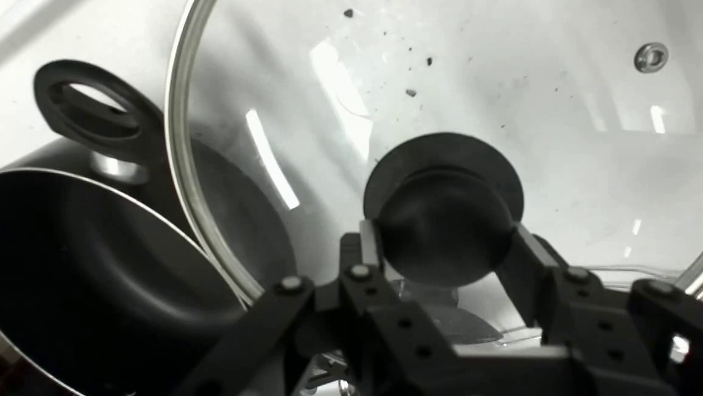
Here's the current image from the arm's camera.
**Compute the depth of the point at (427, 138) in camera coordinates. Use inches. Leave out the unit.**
6.5

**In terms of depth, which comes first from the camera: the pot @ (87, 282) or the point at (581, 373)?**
point at (581, 373)

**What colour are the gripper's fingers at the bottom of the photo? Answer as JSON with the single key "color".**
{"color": "black"}

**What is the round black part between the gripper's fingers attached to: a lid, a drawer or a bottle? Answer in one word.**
Lid

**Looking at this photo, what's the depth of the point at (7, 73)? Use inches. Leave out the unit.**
14.4

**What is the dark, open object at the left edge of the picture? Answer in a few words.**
A cooking pot

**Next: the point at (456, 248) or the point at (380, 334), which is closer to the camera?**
point at (380, 334)

